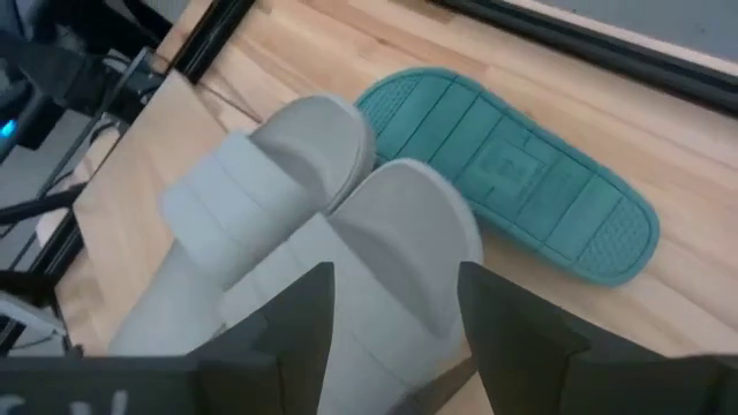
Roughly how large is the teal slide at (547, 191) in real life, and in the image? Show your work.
Actual span ~ 25.5 cm
Edges: (370, 88), (652, 252)
Span in pixels = sqrt((652 - 370)**2 + (252 - 88)**2) = 326 px
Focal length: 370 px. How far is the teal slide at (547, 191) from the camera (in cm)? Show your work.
Depth = focal length * actual span / span in pixels = 370 * 25.5 / 326 = 28.9 cm
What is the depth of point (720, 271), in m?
0.264
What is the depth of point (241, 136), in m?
0.241
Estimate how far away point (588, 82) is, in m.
0.339
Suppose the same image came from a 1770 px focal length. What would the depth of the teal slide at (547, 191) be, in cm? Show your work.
Depth = focal length * actual span / span in pixels = 1770 * 25.5 / 326 = 138.5 cm
